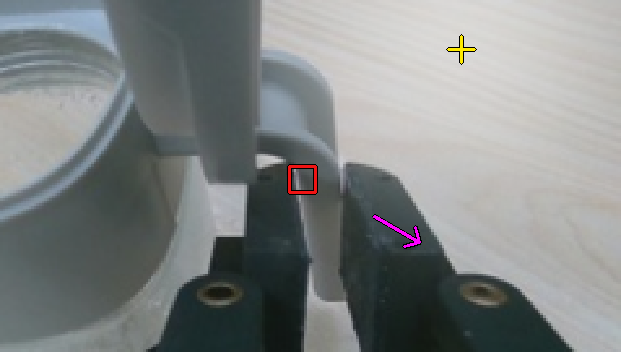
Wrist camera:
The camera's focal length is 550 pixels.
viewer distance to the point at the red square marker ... 4.2 inches.
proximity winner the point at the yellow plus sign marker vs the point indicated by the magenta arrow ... The point indicated by the magenta arrow.
